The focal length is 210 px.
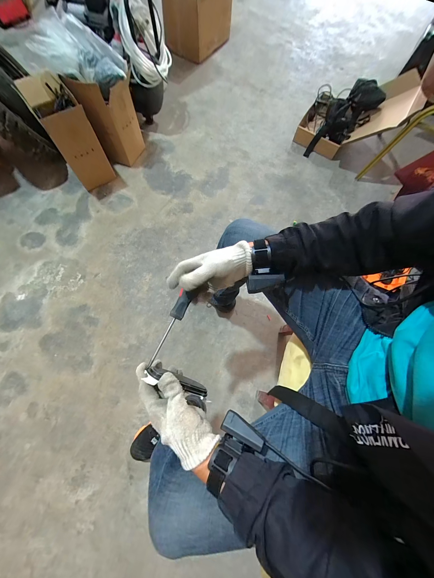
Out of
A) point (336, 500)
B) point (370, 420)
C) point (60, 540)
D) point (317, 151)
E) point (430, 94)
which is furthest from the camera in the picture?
point (317, 151)

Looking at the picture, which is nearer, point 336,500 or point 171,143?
point 336,500

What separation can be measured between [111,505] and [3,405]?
526 millimetres

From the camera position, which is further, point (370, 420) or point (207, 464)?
point (207, 464)

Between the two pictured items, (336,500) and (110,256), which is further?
(110,256)

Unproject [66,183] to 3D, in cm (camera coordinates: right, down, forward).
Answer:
(-80.5, -56.6, 113.5)

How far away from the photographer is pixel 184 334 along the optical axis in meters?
0.874

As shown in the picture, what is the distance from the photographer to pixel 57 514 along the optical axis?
0.688 metres

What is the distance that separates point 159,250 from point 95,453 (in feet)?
2.700

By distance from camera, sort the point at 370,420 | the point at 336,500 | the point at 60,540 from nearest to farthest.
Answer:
the point at 370,420
the point at 336,500
the point at 60,540

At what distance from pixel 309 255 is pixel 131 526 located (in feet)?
3.233

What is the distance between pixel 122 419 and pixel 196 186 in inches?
44.70

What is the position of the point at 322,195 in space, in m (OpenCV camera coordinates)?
(0.558, -0.496, 1.123)

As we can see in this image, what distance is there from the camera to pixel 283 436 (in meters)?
0.363

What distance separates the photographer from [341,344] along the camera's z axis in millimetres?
369

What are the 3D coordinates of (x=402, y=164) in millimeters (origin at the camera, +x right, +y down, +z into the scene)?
(1122, -752, 1281)

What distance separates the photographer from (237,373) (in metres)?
0.844

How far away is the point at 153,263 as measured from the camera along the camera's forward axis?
0.993 metres

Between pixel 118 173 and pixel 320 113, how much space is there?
3.837 feet

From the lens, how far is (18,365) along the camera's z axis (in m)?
0.825

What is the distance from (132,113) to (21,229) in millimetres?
808

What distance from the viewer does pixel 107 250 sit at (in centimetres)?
100.8

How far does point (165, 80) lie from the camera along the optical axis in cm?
114.3
